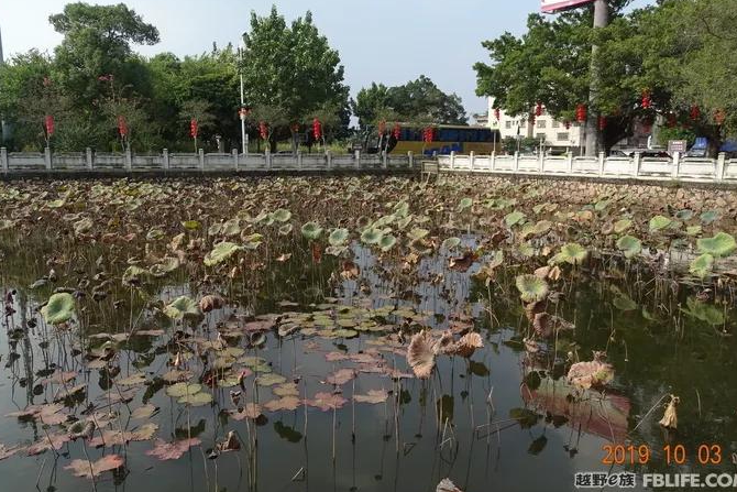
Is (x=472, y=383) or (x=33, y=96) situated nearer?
(x=472, y=383)

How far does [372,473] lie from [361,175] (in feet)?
91.8

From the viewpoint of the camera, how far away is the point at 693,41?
783 inches

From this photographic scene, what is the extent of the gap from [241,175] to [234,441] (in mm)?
26011

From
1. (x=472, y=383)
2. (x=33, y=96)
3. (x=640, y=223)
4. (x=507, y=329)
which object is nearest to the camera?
(x=472, y=383)

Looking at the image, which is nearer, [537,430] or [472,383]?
[537,430]

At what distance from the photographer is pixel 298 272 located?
10540 millimetres

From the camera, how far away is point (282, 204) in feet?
47.7

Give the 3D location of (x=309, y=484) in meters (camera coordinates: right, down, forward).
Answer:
(-0.42, 1.71, 4.17)

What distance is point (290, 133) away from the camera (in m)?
42.3

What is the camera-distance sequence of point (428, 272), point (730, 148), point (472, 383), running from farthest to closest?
point (730, 148), point (428, 272), point (472, 383)

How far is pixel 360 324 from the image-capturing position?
23.6ft

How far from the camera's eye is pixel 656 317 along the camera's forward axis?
7.96 meters

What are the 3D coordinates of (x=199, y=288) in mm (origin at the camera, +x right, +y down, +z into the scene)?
(-2580, 655, 8866)

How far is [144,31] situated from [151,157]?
1707 cm

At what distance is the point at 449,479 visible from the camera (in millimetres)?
4027

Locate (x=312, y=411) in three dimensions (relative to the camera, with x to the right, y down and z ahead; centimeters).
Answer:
(-50, 148, 520)

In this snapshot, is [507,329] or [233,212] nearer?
[507,329]

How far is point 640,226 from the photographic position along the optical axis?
12.0 metres

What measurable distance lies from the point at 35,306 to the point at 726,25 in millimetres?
18116

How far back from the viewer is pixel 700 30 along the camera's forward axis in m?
17.4

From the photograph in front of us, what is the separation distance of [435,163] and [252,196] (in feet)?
64.2

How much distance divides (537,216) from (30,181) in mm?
19865
